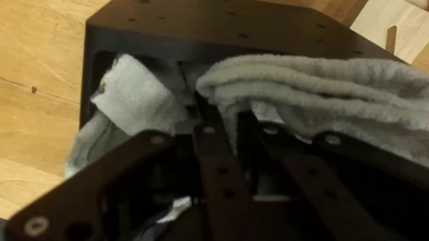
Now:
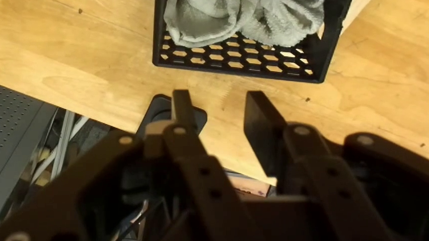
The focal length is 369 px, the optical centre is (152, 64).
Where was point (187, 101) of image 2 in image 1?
on the gripper
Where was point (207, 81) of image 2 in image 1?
hidden
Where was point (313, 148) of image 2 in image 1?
on the gripper
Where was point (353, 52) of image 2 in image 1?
hidden
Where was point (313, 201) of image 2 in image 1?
on the gripper
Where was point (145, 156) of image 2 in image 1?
on the gripper
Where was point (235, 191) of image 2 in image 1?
on the gripper
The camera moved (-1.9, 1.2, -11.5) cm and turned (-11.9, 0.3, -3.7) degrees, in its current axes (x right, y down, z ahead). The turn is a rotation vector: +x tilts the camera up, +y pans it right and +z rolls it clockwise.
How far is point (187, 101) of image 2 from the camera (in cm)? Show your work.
In image 1: it moves with the camera, so can't triangulate
Depth by eye ≈ 15.4 cm
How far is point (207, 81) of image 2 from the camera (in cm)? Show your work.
In image 1: hidden, so can't triangulate
Depth by eye ≈ 45.7 cm
